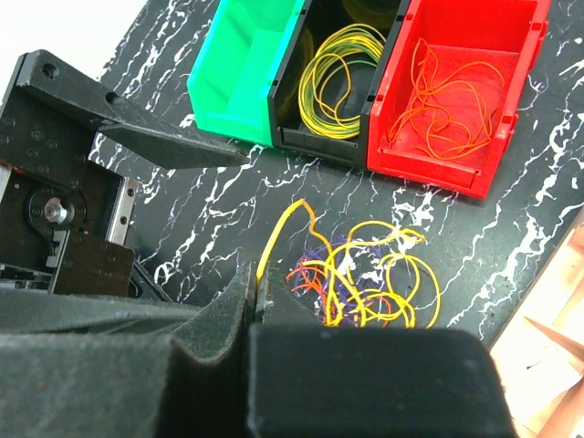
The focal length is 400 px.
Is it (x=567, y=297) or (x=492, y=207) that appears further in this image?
(x=492, y=207)

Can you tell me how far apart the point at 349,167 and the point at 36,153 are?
33.4 cm

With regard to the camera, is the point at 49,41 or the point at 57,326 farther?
the point at 49,41

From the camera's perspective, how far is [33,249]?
0.210 metres

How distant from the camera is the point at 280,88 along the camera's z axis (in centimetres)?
44.2

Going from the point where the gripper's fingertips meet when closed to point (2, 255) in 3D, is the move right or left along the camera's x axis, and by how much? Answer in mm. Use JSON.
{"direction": "left", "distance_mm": 135}

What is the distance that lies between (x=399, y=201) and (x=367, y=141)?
0.078 metres

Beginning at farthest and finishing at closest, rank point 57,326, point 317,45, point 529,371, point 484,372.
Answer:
point 317,45 > point 529,371 > point 57,326 > point 484,372

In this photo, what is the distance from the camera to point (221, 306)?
0.096 metres

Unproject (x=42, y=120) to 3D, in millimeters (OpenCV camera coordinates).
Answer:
(-134, -52, 207)

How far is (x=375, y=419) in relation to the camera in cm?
2.9

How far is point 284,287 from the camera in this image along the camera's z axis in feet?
0.366

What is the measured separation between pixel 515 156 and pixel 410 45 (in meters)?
0.154

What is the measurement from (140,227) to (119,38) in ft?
1.205

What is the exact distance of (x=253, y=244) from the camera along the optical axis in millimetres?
495

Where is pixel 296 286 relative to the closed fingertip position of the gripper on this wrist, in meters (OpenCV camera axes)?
(0.017, 0.059, 0.310)

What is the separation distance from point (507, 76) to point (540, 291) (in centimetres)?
22.4

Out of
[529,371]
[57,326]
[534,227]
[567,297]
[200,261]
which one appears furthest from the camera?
[200,261]

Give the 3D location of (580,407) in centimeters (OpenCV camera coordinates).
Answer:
(20.0, 13.1, 27.5)

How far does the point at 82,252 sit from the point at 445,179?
12.66 inches

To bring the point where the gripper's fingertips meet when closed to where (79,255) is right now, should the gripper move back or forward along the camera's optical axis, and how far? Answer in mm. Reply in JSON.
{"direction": "forward", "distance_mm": 72}

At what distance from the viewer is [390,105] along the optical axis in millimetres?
400

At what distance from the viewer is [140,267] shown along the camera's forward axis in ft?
1.821

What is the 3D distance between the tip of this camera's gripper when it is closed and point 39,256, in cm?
14.3

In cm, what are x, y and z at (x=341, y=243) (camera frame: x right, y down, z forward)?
(5.6, 2.8, 45.1)

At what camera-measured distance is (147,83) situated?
2.111 feet
